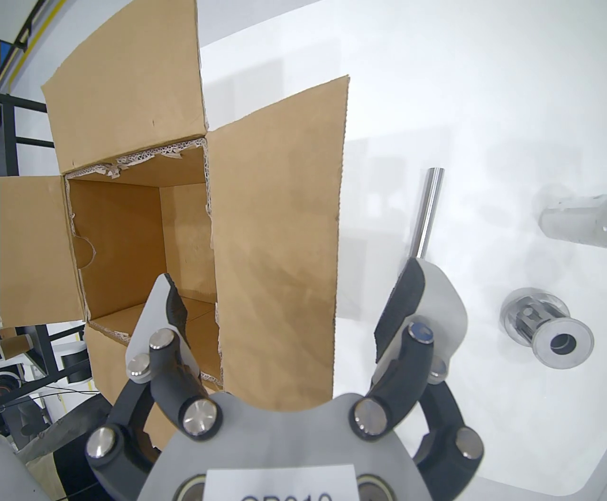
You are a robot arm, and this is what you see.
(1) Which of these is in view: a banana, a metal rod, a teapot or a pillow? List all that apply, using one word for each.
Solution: Rod
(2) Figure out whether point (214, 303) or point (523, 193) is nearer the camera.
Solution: Point (523, 193)
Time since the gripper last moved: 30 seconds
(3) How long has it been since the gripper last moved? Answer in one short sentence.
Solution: It has been 30 seconds since the gripper last moved.
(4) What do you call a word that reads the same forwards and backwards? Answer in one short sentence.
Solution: It is called a palindrome.
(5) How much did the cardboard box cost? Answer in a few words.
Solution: Can't tell from the photo.
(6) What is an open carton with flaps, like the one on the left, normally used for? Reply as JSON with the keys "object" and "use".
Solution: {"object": "cardboard box", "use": "storing or shipping items"}
